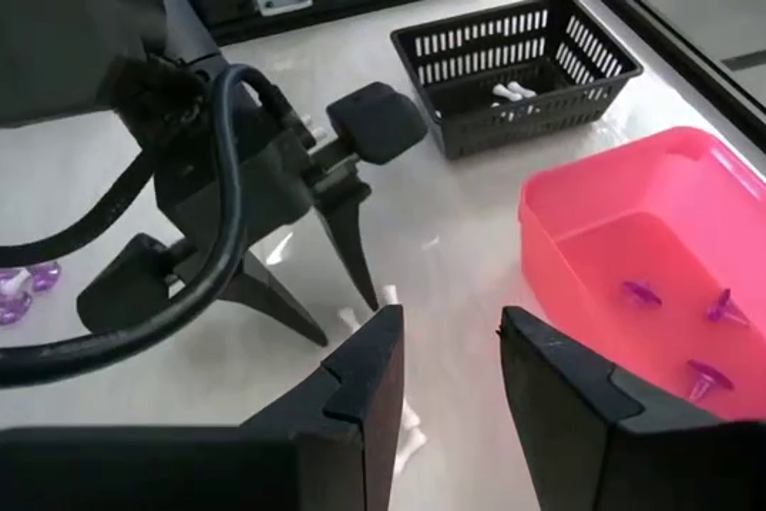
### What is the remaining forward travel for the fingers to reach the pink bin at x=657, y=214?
0.204 m along the approach axis.

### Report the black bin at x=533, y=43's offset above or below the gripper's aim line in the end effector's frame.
The gripper should go 0.085 m up.

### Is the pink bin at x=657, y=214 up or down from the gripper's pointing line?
Go down.

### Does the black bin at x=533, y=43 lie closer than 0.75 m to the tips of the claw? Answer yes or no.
Yes

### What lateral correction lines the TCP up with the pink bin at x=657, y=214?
Just about 0.148 m right.

